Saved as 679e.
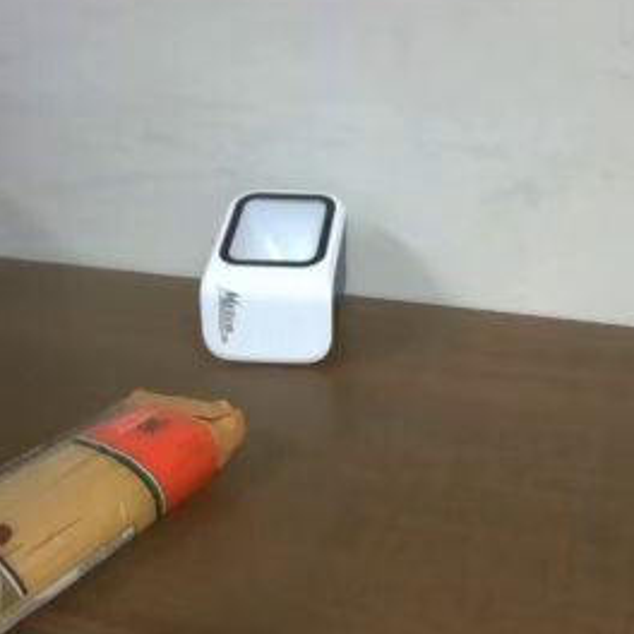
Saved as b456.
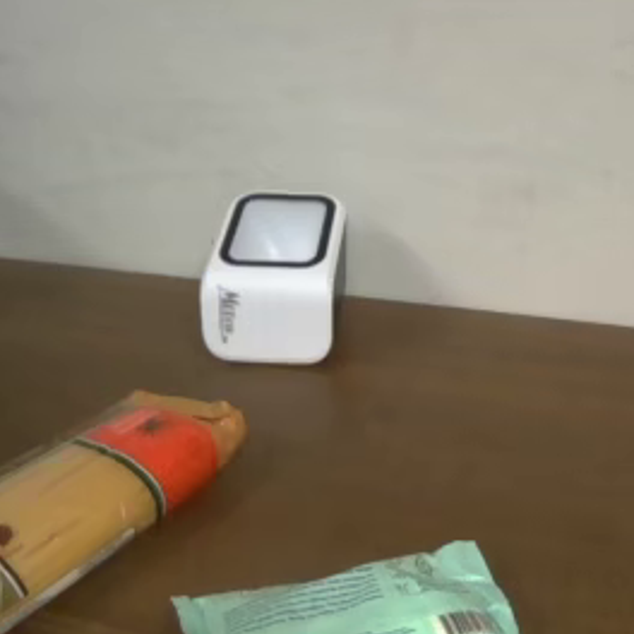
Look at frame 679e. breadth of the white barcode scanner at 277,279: 90 millimeters
